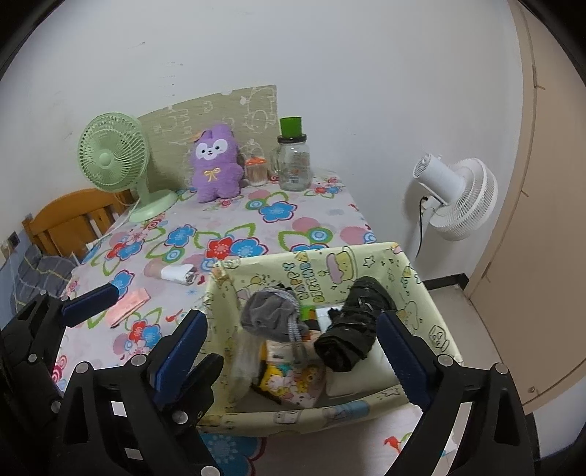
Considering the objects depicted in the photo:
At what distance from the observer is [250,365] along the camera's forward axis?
16.5 cm

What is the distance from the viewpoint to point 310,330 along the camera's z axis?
21.3cm

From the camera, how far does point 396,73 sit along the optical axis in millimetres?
471

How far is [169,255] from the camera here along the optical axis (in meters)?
0.403

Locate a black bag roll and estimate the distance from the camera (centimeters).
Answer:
[352,330], 18.3 centimeters

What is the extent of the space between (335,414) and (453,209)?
26.09 inches

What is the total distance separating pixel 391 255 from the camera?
0.226m

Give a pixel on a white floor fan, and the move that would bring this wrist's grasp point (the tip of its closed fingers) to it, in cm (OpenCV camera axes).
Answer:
[454,198], offset (48.7, -19.5, 40.4)

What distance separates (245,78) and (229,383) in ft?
2.247

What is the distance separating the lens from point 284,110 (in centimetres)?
56.0

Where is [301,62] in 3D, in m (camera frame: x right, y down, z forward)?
(0.028, -0.526, 0.464)

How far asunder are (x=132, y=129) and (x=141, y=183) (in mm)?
194

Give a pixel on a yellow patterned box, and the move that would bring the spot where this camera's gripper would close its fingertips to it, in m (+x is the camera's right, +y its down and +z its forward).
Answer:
(432, 322), offset (0.115, 0.022, 0.023)

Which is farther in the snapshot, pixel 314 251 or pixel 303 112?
pixel 303 112

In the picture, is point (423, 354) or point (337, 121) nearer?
point (423, 354)

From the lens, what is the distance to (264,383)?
0.605ft

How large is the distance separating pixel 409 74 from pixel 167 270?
0.831 m

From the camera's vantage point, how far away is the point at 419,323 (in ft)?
0.557

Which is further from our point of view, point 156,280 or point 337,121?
point 337,121

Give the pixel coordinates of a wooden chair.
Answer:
(70, 223)

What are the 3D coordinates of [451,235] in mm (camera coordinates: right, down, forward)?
(481, -46, 556)
